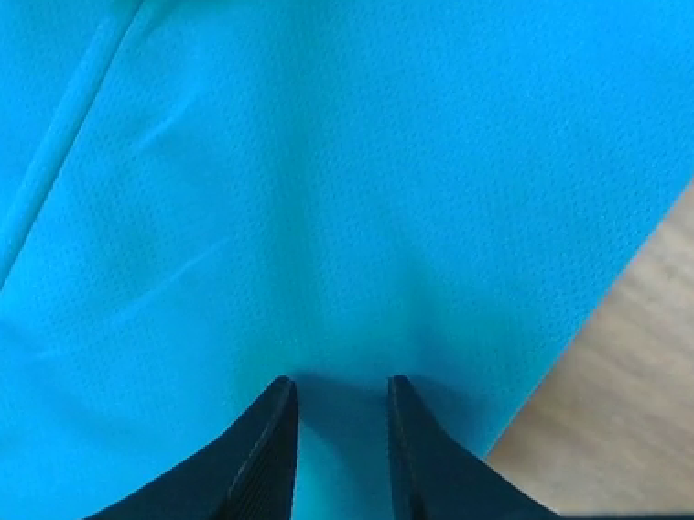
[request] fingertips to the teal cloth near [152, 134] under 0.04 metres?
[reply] no
